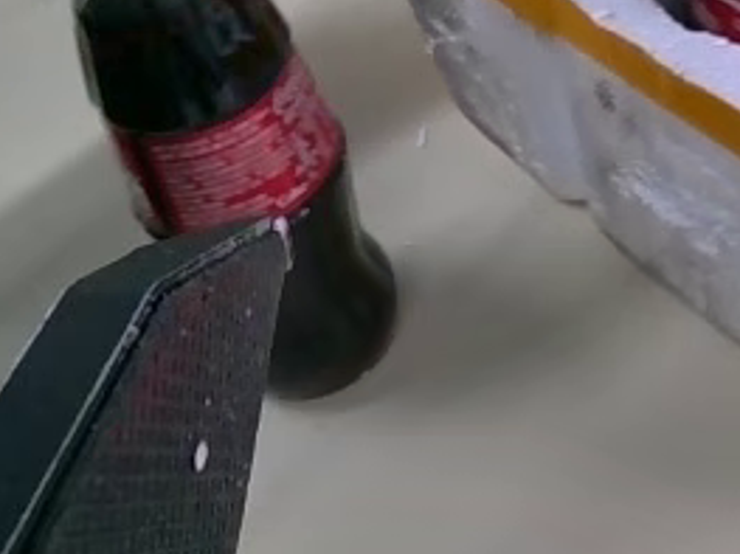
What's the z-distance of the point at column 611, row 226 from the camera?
0.315 meters

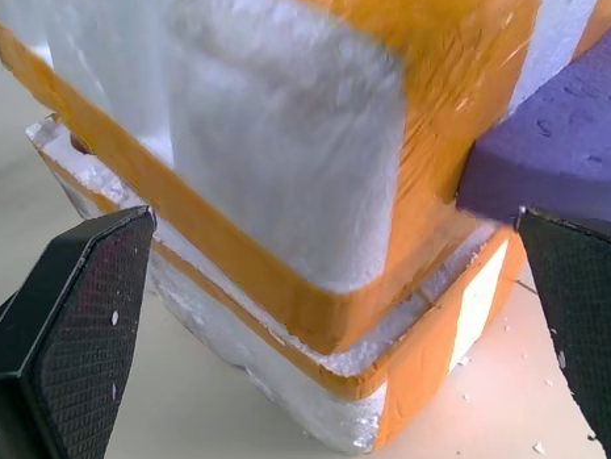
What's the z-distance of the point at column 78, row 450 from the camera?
0.066 meters

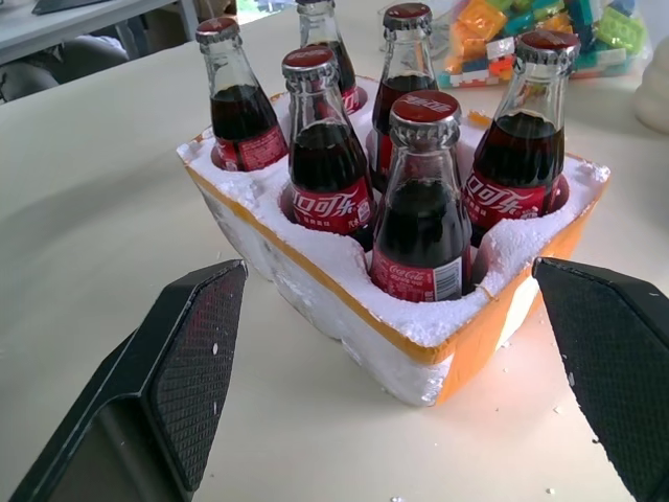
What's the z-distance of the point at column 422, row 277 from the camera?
0.183 meters

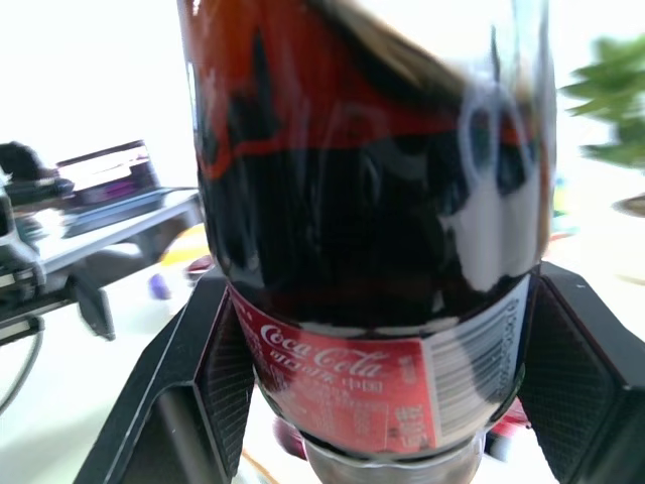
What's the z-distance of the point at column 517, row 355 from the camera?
0.064 meters

